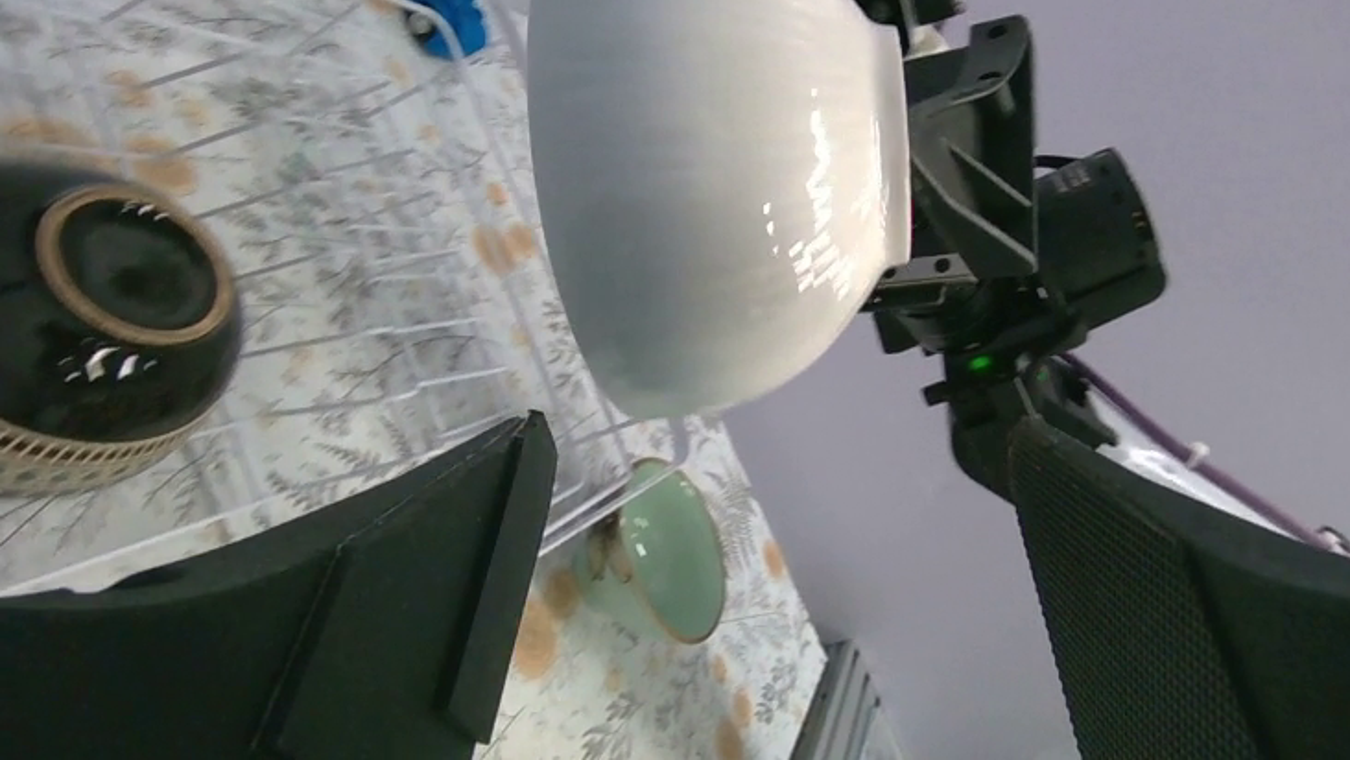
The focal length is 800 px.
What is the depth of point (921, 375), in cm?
82.5
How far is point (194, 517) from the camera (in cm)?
31.3
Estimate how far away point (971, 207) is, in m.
0.25
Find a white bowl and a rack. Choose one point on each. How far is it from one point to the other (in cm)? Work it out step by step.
White bowl: at (714, 87), depth ≈ 13.5 cm
Rack: at (220, 72), depth ≈ 40.9 cm
Offset in the image plane ≈ 29.7 cm
Depth offset = 40.9 - 13.5 = 27.4 cm
Straight-line distance = √(offset in the image plane² + depth offset²) = √(29.7² + 27.4²) = 40.4 cm
